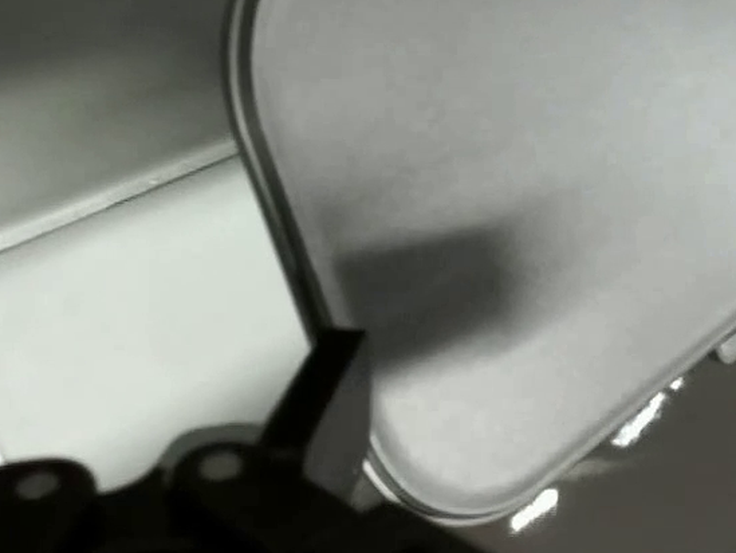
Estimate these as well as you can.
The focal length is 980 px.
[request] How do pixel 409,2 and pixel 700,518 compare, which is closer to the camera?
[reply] pixel 409,2
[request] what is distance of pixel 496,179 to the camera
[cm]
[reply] 16.6
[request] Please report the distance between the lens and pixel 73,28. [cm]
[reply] 29.2
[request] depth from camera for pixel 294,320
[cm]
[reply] 29.0
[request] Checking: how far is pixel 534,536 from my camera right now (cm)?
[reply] 31.1
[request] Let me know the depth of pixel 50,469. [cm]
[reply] 11.1
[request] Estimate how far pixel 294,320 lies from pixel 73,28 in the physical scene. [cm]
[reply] 10.7
